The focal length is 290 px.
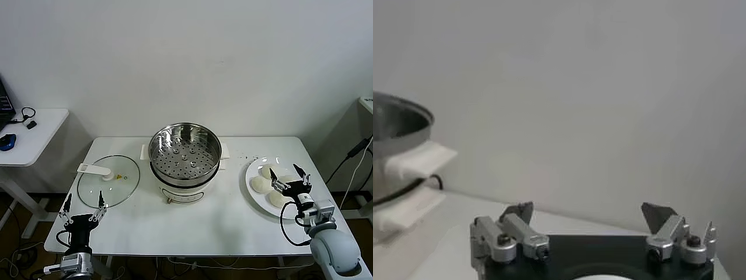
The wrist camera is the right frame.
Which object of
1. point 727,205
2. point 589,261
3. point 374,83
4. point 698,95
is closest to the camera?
point 589,261

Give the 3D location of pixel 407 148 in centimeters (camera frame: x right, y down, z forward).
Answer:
(-17.3, 1.0, 33.5)

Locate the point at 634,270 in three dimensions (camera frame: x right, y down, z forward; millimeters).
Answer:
(36, 63, 135)

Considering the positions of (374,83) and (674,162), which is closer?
(674,162)

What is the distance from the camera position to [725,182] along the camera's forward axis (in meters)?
0.560

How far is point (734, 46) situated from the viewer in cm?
49.5

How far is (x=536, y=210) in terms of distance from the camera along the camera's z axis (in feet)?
2.085

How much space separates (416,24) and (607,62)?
391mm

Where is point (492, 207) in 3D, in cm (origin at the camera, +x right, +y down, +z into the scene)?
(-13.8, 14.2, 60.6)

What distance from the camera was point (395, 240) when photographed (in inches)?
15.07

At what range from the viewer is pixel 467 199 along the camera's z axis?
618 millimetres

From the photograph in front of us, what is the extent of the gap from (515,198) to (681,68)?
438mm

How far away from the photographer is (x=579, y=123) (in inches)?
22.81

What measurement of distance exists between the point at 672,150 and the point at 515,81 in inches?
13.48

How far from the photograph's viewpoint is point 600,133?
57.8 cm

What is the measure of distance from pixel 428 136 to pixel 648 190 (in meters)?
0.429

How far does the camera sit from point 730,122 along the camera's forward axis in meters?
0.528

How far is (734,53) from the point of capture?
498 millimetres

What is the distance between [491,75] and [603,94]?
22.8 cm

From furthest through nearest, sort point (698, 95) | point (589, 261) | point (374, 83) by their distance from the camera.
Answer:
point (374, 83)
point (698, 95)
point (589, 261)

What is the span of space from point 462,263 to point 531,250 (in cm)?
35.4

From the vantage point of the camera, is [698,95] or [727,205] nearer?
[698,95]
